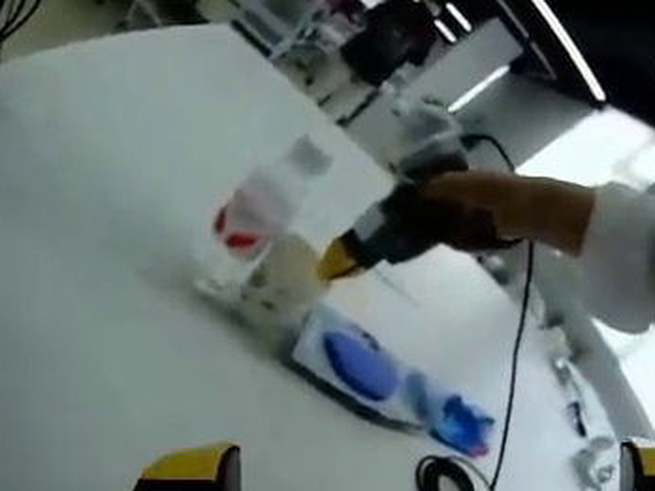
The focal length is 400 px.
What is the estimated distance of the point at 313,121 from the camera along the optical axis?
1002 millimetres

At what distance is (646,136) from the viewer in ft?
9.60

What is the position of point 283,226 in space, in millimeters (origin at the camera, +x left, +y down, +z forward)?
(38, -16, 337)

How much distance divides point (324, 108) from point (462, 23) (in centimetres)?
362.4

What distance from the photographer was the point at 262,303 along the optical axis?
0.36 metres

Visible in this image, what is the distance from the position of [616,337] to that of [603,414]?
0.95 meters

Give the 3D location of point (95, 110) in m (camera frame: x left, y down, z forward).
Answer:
(0.289, -0.164, 0.404)

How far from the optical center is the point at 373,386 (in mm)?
438

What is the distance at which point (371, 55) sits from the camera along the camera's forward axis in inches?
100.39

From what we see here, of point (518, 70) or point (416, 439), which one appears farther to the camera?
point (518, 70)

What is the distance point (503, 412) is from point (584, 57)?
4.51 metres

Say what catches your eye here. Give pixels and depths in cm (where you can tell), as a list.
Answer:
- round white table [21,324]
- blue-and-white tissue pack [369,369]: 45.9 cm
- cream paper cup [281,273]: 35.8 cm
- clear bottle [260,198]

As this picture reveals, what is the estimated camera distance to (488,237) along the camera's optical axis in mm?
327

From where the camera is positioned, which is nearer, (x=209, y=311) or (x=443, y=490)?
(x=209, y=311)

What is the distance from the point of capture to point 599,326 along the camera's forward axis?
2316mm

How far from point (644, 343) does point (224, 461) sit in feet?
9.37

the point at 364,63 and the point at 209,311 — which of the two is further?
the point at 364,63

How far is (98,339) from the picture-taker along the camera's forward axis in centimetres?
25.7
